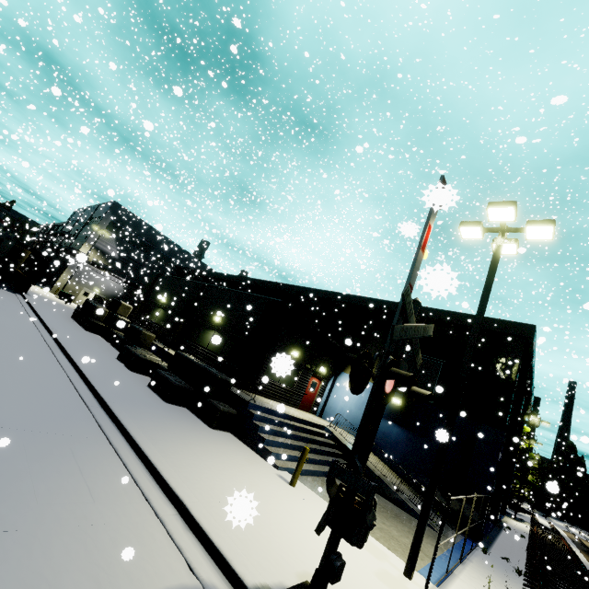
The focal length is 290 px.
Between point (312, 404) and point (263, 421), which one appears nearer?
point (263, 421)

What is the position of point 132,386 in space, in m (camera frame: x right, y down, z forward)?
(-6.64, 3.76, 12.10)

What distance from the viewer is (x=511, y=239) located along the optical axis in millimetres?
9594

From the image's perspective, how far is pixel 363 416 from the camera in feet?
15.5

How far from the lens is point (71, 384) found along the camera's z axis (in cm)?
990

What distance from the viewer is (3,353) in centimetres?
977

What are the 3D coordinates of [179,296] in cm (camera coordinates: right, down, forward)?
(-904, 18, 2305)

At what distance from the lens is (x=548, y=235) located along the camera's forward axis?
8625mm

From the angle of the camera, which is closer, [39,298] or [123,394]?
[123,394]

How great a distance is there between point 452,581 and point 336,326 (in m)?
16.1

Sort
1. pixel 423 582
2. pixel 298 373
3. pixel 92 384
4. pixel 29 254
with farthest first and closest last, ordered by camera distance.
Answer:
pixel 29 254
pixel 298 373
pixel 92 384
pixel 423 582

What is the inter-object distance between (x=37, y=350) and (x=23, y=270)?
2921cm

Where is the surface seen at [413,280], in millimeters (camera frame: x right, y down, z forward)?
(2163, -259, 5344)

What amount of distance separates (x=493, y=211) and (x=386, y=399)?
723 cm

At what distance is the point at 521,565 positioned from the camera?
12.8 meters

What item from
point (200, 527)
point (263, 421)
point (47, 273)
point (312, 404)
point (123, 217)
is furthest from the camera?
point (47, 273)

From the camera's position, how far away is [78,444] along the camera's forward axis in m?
6.44

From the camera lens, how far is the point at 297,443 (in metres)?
12.7

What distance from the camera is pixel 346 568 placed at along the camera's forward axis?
597cm

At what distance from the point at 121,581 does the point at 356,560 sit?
4.99 meters

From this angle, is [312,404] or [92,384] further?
[312,404]

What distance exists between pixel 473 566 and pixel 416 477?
19.7 feet

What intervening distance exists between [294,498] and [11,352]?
10.8 metres
